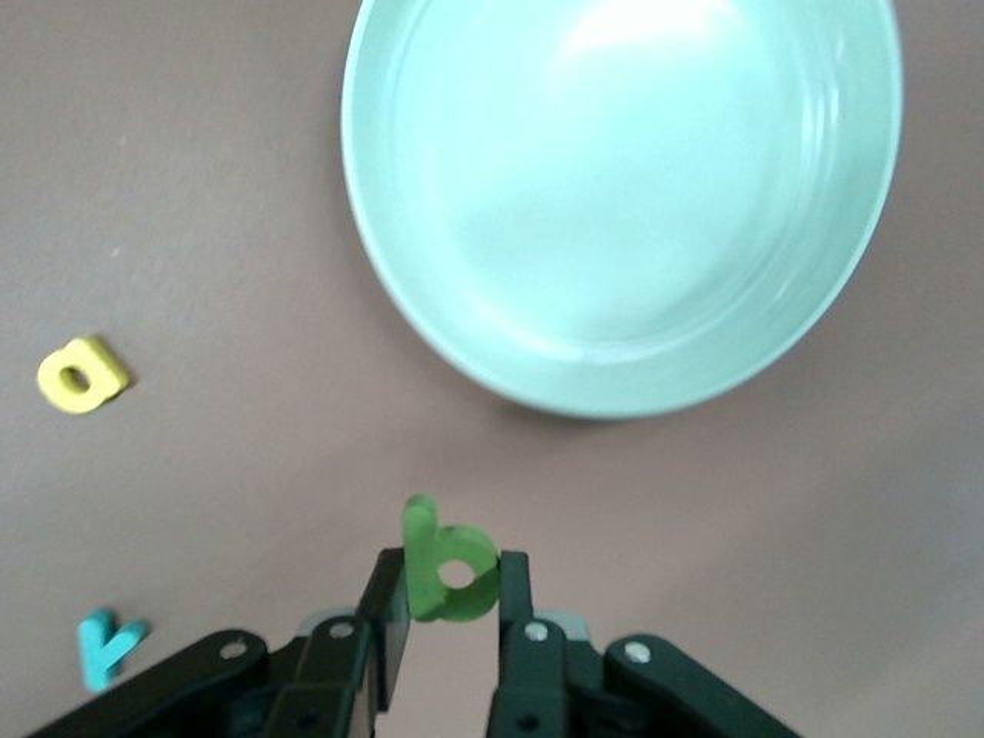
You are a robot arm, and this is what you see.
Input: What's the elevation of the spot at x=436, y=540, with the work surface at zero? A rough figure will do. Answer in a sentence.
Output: Its height is 10 centimetres.
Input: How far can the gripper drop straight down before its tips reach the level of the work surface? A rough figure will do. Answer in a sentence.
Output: I'd estimate 9 centimetres.
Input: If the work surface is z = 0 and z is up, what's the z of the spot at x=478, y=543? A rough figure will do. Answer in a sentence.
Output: Its height is 10 centimetres.
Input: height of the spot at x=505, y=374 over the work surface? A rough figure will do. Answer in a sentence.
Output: Its height is 2 centimetres.
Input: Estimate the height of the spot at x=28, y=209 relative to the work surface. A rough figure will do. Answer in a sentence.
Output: Its height is 0 centimetres.
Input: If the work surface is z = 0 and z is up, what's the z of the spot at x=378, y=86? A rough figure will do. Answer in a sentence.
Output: It's 2 centimetres up.
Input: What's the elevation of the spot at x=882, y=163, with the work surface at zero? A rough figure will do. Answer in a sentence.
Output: It's 2 centimetres up.
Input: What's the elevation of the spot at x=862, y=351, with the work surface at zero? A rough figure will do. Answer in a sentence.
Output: It's 0 centimetres up.
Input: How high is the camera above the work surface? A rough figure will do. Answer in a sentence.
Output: It's 24 centimetres up.
